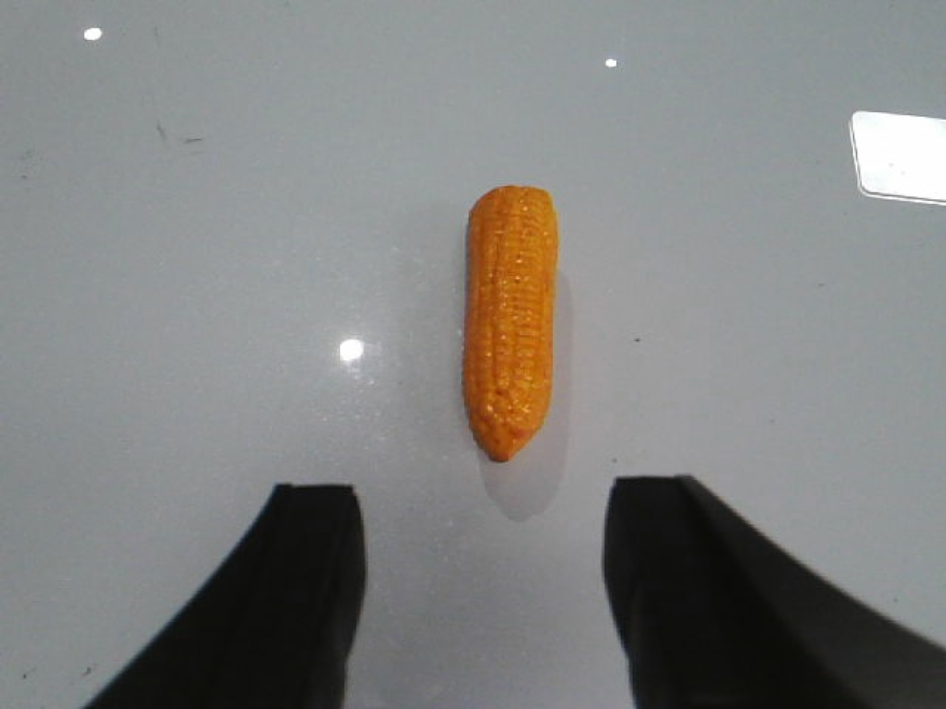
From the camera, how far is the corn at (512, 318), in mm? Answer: about 309 millimetres
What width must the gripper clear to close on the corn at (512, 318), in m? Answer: about 0.04 metres
